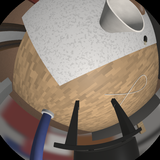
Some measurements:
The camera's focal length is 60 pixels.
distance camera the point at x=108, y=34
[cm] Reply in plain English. The z-distance from the camera to the point at x=108, y=34 is 12.3 centimeters.
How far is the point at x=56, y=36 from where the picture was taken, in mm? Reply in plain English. The estimated depth of the point at x=56, y=36 from the camera is 131 millimeters.
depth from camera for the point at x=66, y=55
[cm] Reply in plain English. The distance between the lens and the point at x=66, y=55 is 16.0 centimeters.
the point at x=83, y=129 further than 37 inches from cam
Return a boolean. false
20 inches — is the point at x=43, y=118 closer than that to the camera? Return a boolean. true
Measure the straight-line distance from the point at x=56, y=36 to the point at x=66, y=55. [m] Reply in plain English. The distance from the point at x=56, y=36 to the point at x=66, y=55 is 0.068 meters.
